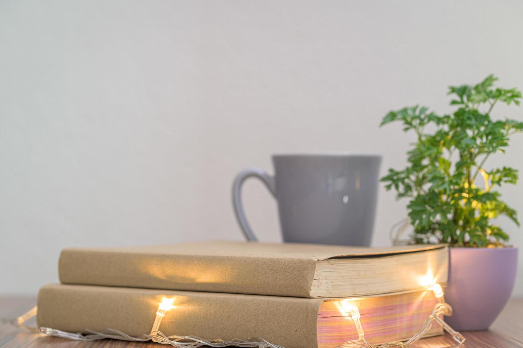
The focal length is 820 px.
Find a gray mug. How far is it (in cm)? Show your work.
Location: (319, 197)
Endpoints: (232, 195), (375, 199)
Size in pixels = sqrt((375 - 232)**2 + (199 - 195)**2) = 143 px
Actual size ~ 11.1 cm
Distance = focal length * actual size / size in pixels = 820 * 11.1 / 143 = 63.7 cm
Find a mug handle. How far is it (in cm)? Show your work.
Location: (238, 196)
Endpoints: (246, 239), (255, 168)
Size in pixels = sqrt((255 - 246)**2 + (239 - 168)**2) = 72 px
Actual size ~ 6.0 cm
Distance = focal length * actual size / size in pixels = 820 * 6.0 / 72 = 68.3 cm
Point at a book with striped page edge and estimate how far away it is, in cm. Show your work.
Location: (235, 315)
Endpoints: (40, 309), (442, 331)
Size in pixels = sqrt((442 - 40)**2 + (331 - 309)**2) = 403 px
Actual size ~ 23.9 cm
Distance = focal length * actual size / size in pixels = 820 * 23.9 / 403 = 48.6 cm
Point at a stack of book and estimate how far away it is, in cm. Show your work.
Location: (247, 291)
Endpoints: (40, 291), (445, 282)
Size in pixels = sqrt((445 - 40)**2 + (291 - 282)**2) = 405 px
Actual size ~ 24.3 cm
Distance = focal length * actual size / size in pixels = 820 * 24.3 / 405 = 49.2 cm
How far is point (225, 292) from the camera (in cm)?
48.9
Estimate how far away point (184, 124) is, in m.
0.83
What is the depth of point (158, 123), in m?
0.83
